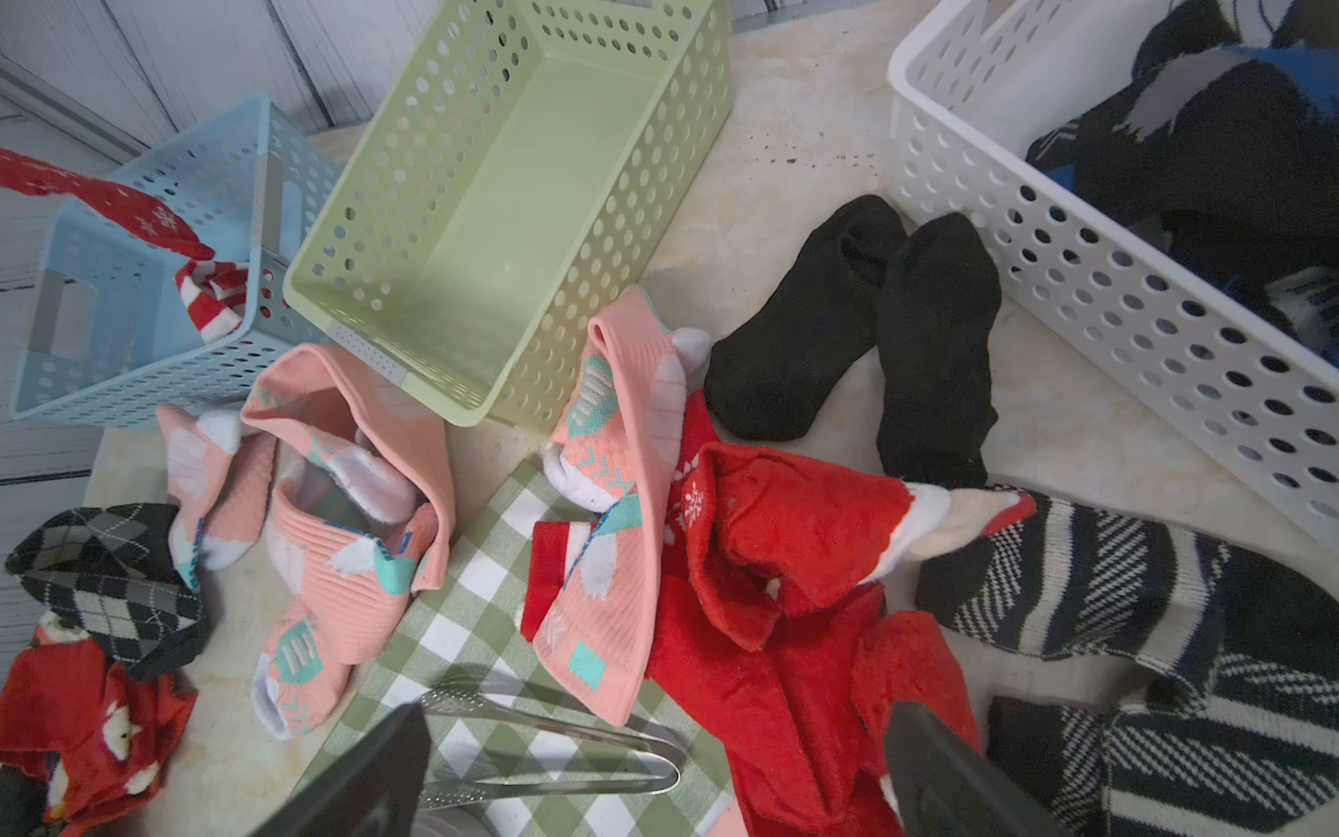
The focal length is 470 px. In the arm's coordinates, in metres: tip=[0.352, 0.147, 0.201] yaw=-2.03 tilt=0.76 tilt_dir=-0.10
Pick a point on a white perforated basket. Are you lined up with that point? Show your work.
White perforated basket: at (1086, 290)
Spot straight below the gripper: (749, 633)
Offset right in the picture ≈ 0.152 m
Offset up in the picture ≈ 0.140 m
Picture right, in the arm's axes = (cos(yaw), sin(yaw)) = (cos(-2.03), sin(-2.03)) = (-0.443, -0.896)
Picture up, in the arm's axes = (-sin(yaw), cos(yaw)) = (0.896, -0.443)
Move = offset right × picture right + offset up × picture up = 0.152 × (-0.443, -0.896) + 0.140 × (0.896, -0.443) = (0.058, -0.198) m
Goal = tip + move = (0.352, 0.147) + (0.058, -0.198) = (0.410, -0.051) m
Distance to move = √(0.058² + (-0.198)²) = 0.206 m
Lined up (within 0.02 m)? 0.206 ≥ 0.02, so no
